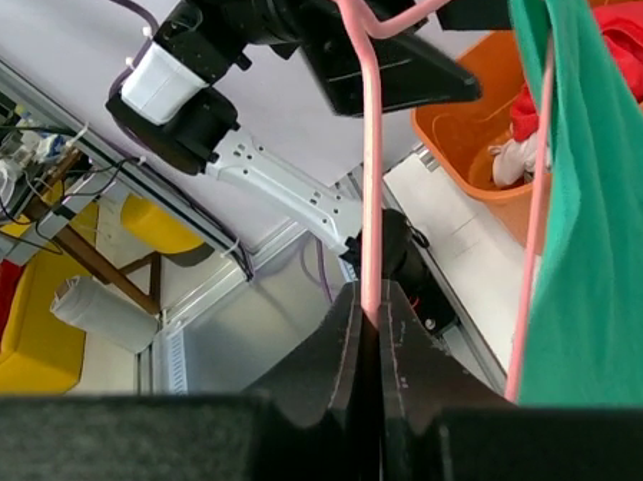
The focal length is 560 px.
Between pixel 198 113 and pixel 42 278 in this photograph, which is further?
pixel 42 278

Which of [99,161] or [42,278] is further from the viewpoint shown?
[42,278]

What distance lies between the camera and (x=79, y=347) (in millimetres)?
2834

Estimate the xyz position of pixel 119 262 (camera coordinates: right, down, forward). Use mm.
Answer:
(-1050, 114, 3038)

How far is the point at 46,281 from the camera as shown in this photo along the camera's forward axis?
2947mm

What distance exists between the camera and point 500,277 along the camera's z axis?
704 millimetres

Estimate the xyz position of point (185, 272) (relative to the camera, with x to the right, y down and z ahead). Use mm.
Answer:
(-609, 144, 2600)

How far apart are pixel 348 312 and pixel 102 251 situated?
336.3 centimetres

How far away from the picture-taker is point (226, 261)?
1081 millimetres

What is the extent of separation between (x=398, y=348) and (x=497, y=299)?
63.1 centimetres

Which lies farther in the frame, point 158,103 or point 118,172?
point 118,172

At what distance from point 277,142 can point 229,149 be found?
0.311 m

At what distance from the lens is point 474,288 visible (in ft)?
2.361

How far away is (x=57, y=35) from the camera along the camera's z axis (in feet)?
2.496

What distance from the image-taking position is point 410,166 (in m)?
0.933

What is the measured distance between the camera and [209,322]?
1033 millimetres

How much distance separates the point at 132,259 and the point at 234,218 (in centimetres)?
212.5
